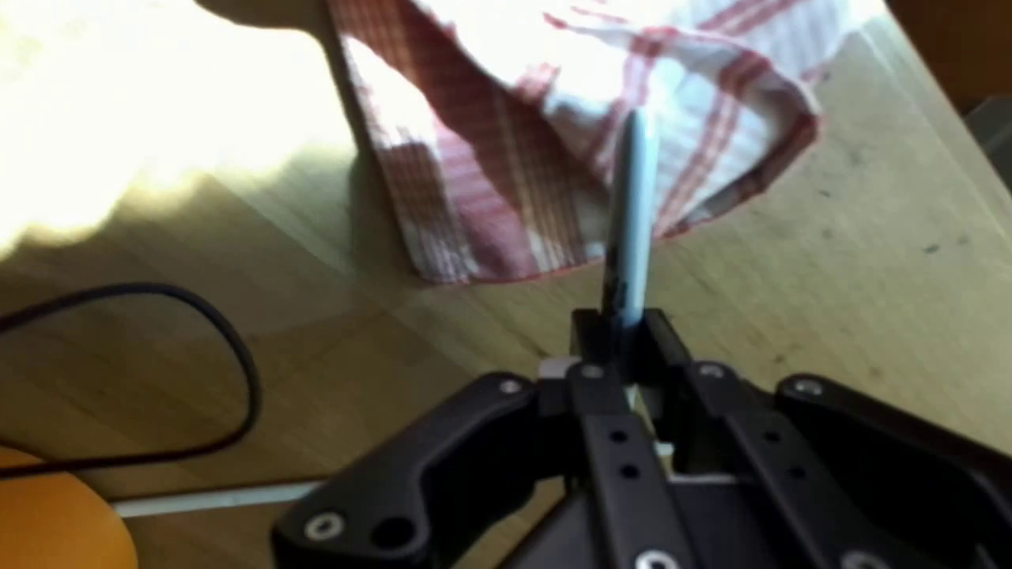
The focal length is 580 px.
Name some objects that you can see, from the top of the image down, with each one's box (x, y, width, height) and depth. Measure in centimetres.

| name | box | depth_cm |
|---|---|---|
| red white striped cloth | [330, 0, 529, 282] | 18.9 |
| orange object | [0, 447, 138, 122] | 21.7 |
| white stick | [111, 480, 211, 38] | 24.3 |

